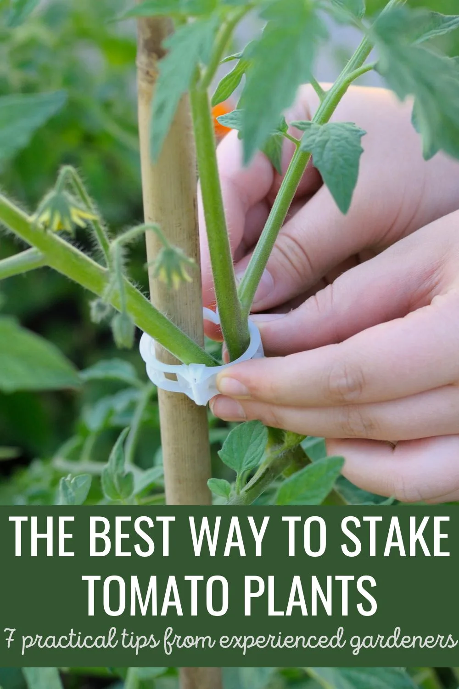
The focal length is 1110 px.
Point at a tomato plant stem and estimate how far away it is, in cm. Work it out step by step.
Location: (217, 228)
Edge pixels: (195, 86), (236, 357)
Size in pixels = √((236 - 195)² + (357 - 86)²) = 274 px
Physical size ≈ 7.5 cm
Distance = focal length · physical size / size in pixels = 1110 · 7.5 / 274 = 30.4 cm
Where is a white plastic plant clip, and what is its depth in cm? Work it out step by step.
Location: (194, 372)
Edge pixels: (148, 377), (261, 350)
Size in pixels = √((261 - 148)² + (377 - 350)²) = 116 px
Physical size ≈ 3.5 cm
Distance = focal length · physical size / size in pixels = 1110 · 3.5 / 116 = 33.5 cm
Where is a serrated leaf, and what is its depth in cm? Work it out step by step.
Location: (178, 73)
Edge pixels: (152, 157), (202, 19)
Size in pixels = √((202 - 152)² + (157 - 19)²) = 147 px
Physical size ≈ 3.3 cm
Distance = focal length · physical size / size in pixels = 1110 · 3.3 / 147 = 24.9 cm
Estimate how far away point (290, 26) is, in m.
0.24
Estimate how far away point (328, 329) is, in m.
0.36
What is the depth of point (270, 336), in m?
0.36
